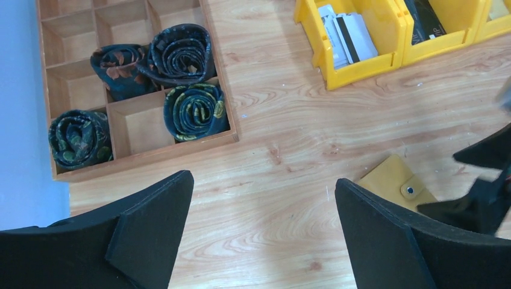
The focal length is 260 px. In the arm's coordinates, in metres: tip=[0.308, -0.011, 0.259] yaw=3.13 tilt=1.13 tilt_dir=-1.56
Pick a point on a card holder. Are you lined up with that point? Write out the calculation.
Card holder: at (391, 180)
Where the gripper would land if it went straight down: (265, 201)
Error right in the image ≈ 0.176 m
Error up in the image ≈ 0.030 m
Image right, in the arm's axes = (cos(yaw), sin(yaw)) = (cos(3.13), sin(3.13)) = (-1.000, 0.012)
Image up, in the arm's axes = (-sin(yaw), cos(yaw)) = (-0.012, -1.000)
Move = error right × image right + error up × image up = 0.176 × (-1.000, 0.012) + 0.030 × (-0.012, -1.000) = (-0.176, -0.028) m
Target = tip + move = (0.308, -0.011) + (-0.176, -0.028) = (0.132, -0.039) m
Length of the move = √((-0.176)² + (-0.028)²) = 0.178 m
Lined up (within 0.02 m)? 0.178 ≥ 0.02, so no
